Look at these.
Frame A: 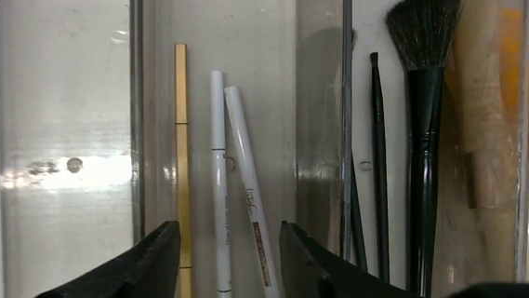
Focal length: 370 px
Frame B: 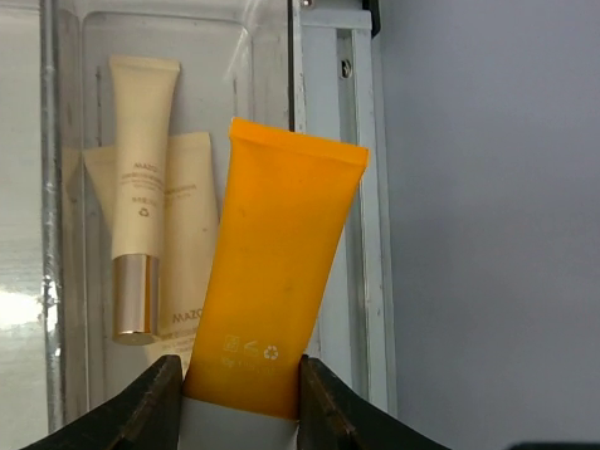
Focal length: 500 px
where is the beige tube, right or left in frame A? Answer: right
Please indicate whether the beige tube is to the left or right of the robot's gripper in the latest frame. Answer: left
